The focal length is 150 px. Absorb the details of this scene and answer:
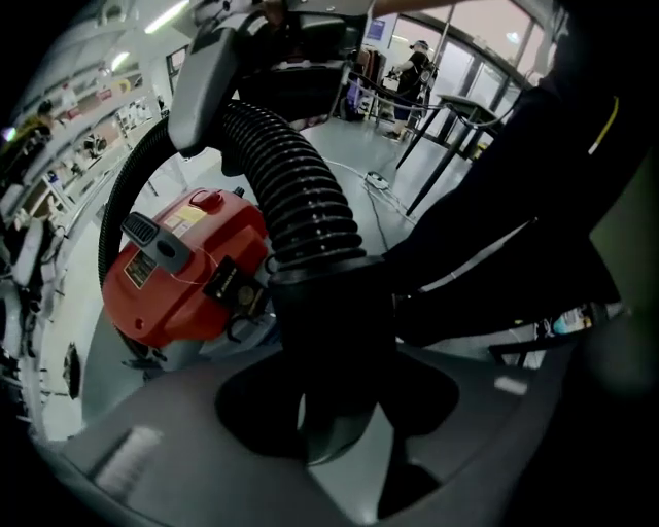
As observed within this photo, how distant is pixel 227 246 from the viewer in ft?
0.565

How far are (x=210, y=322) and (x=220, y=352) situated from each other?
53mm

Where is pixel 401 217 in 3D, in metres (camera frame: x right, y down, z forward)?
(0.404, -0.278, 0.888)

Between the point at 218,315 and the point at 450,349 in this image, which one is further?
the point at 450,349

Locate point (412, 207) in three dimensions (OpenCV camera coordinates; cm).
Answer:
(46.5, -33.5, 84.7)

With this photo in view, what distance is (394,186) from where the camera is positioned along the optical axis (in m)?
1.084

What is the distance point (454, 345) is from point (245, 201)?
0.946 metres

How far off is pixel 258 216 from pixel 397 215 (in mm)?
865

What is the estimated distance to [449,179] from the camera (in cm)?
151.6

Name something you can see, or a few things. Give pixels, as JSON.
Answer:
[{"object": "smooth black plastic cuff", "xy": [331, 330]}]

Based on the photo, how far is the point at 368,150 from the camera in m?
1.433

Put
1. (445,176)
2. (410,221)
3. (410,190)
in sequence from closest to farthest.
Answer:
(410,221), (410,190), (445,176)

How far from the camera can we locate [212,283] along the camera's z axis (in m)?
0.140

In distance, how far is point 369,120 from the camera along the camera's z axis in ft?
8.338

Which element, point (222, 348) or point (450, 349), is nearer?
point (222, 348)

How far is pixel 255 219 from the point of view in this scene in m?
0.220

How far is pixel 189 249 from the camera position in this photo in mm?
129

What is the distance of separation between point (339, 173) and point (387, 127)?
2716mm
